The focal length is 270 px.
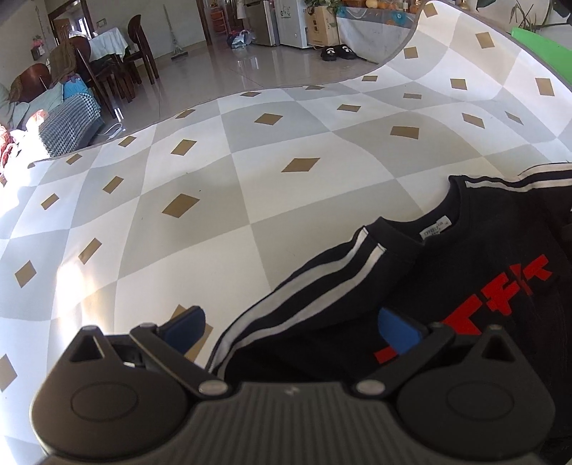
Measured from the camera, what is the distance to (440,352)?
74mm

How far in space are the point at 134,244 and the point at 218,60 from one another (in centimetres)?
280.6

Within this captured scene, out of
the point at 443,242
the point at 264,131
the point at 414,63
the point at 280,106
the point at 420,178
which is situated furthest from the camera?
the point at 414,63

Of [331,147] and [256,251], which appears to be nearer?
[256,251]

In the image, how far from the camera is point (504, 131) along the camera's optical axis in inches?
13.55

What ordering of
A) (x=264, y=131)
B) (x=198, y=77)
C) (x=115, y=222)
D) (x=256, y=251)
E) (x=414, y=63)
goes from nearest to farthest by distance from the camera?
(x=256, y=251), (x=115, y=222), (x=264, y=131), (x=414, y=63), (x=198, y=77)

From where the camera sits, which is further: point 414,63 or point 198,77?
point 198,77

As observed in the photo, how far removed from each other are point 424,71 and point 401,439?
0.82 m

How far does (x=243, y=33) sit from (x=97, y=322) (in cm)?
359.1

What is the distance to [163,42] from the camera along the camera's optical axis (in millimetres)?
2945

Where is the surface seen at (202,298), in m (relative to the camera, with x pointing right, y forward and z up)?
(-0.080, 0.224, -0.046)

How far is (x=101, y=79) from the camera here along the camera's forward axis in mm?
1361

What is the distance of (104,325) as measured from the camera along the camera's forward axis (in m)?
0.23

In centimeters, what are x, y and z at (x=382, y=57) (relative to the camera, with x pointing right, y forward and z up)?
(59.8, 135.2, 124.8)

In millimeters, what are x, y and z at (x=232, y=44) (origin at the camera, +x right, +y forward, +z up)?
(-745, 2596, 2550)

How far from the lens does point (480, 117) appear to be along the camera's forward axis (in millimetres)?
372

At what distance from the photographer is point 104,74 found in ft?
4.50

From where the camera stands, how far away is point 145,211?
1.129 feet

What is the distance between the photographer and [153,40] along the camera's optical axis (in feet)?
9.26

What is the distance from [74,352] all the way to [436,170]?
0.37 meters

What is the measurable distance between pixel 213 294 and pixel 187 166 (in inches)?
10.80

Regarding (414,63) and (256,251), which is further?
(414,63)

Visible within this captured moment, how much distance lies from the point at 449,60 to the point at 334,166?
585 millimetres
